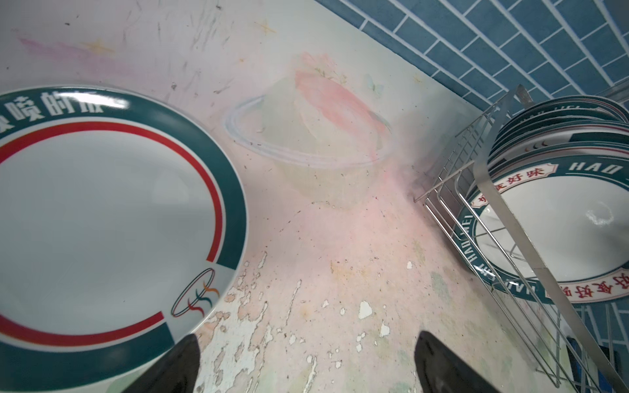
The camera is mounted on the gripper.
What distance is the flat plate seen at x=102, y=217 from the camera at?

around 17.4 cm

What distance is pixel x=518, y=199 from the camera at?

around 26.8 cm

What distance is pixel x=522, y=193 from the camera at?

around 26.3 cm

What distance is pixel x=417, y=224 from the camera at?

around 34.1 cm

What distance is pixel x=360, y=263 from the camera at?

around 27.4 cm

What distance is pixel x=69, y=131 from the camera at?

around 17.5 cm

